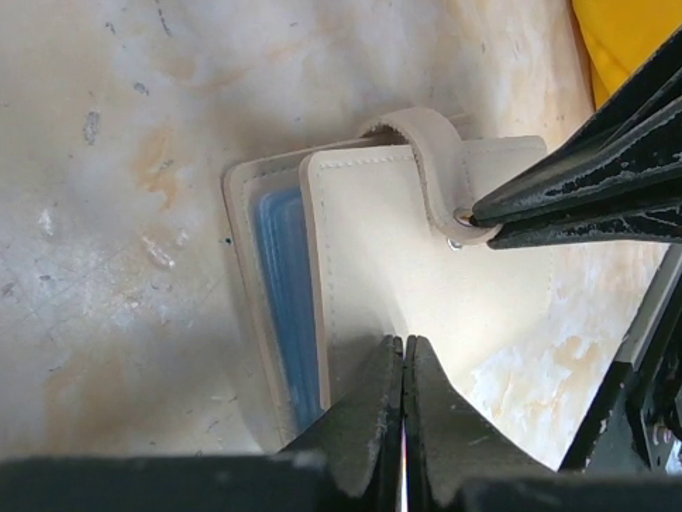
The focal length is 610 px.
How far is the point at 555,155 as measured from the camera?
15.3 centimetres

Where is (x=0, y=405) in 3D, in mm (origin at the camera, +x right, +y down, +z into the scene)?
(-57, 25, 108)

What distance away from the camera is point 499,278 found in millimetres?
185

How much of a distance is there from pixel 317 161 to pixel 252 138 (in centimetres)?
2.1

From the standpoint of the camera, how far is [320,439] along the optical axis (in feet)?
0.275

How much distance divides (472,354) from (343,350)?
0.060 metres

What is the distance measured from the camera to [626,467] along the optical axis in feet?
1.083

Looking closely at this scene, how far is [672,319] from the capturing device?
36.4 cm

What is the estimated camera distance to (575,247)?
275mm

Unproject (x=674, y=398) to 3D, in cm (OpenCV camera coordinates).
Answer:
(20.2, 8.6, 34.7)

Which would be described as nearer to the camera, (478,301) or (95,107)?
(95,107)

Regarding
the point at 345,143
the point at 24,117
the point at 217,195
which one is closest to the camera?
the point at 24,117

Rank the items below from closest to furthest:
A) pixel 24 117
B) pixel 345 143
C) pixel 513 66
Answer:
pixel 24 117, pixel 345 143, pixel 513 66

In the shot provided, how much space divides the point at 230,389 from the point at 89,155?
0.059 m

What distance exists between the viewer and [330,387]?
133 mm

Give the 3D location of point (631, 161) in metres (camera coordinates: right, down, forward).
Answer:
(0.059, -0.019, 0.119)

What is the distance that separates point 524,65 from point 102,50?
0.168 meters

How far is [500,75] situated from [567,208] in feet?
0.335

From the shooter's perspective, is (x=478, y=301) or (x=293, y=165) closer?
(x=293, y=165)

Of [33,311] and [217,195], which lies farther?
[217,195]

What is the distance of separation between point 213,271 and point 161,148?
1.11 inches

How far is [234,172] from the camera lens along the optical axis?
13.7cm

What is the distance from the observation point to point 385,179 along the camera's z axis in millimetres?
146
